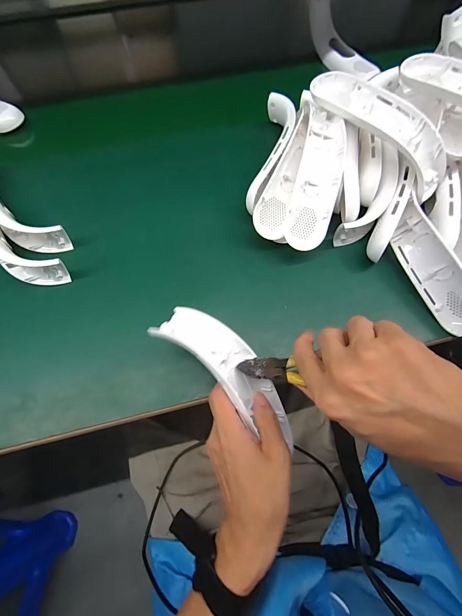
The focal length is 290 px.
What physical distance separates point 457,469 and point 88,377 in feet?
1.064

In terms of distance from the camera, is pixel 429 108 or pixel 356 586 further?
pixel 429 108

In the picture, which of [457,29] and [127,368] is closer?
[127,368]

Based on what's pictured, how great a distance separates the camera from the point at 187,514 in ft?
1.499

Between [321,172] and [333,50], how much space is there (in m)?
0.347

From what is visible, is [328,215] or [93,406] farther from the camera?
[328,215]

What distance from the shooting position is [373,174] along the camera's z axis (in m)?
0.365

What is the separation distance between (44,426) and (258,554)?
9.35 inches

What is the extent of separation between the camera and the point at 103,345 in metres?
0.342

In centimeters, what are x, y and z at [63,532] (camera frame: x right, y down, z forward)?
(-50.0, 66.8, 87.5)

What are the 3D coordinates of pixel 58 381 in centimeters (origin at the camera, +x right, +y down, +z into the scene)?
(-18.8, 8.0, 32.1)

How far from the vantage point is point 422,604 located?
0.308 m

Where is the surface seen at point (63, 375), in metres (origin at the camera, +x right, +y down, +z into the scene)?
(-0.185, 0.074, 0.325)

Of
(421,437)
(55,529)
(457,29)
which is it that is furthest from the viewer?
(55,529)

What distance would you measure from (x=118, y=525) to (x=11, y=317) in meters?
0.897

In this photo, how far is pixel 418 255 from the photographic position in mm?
354

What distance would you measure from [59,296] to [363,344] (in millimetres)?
352

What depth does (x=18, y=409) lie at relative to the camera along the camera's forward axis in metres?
0.310

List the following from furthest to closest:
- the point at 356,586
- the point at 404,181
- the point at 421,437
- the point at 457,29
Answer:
the point at 457,29 > the point at 404,181 > the point at 356,586 > the point at 421,437

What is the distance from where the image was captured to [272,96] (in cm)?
43.0

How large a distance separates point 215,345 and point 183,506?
1.135 feet

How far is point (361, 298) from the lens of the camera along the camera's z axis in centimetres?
35.8

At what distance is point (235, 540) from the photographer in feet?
0.792
